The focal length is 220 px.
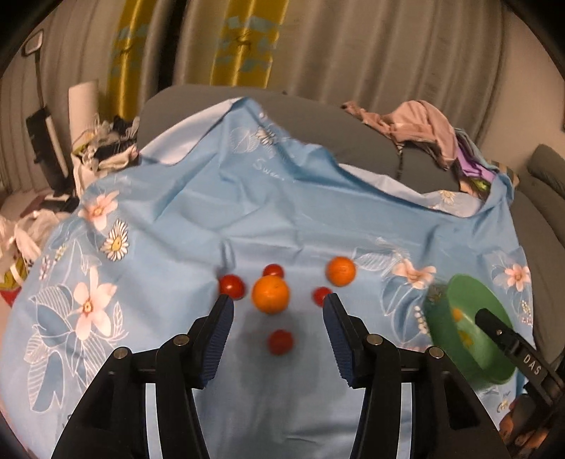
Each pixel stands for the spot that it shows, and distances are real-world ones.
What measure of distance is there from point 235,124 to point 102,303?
450mm

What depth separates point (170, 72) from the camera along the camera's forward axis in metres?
0.662

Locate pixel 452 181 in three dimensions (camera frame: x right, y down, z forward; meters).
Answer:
(0.579, -0.206, 0.548)

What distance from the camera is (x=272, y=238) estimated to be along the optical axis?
0.998ft

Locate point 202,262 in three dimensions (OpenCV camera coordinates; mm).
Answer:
(-94, 24, 247)

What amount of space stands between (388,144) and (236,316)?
59.4 cm

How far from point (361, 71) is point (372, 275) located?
91.1 cm

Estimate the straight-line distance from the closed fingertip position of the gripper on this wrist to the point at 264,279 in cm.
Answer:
11.3

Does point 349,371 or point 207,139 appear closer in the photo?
point 349,371

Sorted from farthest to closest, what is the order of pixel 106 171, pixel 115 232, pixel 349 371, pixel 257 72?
pixel 257 72, pixel 106 171, pixel 115 232, pixel 349 371

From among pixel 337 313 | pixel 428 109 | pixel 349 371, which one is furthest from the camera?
pixel 428 109

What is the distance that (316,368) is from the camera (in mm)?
208

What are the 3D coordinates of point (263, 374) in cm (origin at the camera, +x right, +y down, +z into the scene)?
(-1.8, 13.5, 19.3)

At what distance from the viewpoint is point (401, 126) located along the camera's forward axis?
0.501 m

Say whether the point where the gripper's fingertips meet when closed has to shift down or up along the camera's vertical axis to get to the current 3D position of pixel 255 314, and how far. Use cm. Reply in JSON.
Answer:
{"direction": "down", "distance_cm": 5.0}

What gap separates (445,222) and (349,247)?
15.49 inches

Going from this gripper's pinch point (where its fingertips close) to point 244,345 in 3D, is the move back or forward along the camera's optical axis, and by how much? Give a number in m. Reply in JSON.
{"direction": "forward", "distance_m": 0.083}

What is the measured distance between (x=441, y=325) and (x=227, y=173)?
1.521 feet

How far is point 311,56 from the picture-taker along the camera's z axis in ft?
2.179

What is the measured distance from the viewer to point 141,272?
9.39 inches

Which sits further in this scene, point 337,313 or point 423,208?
point 423,208

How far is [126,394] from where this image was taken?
0.044 meters

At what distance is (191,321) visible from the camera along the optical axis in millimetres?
203

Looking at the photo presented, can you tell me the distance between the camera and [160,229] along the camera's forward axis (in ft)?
0.957

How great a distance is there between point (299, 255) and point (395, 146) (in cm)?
48.9

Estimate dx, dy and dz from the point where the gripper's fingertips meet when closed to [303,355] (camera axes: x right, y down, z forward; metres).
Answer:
(0.024, 0.090, 0.087)

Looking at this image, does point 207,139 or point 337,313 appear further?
point 207,139
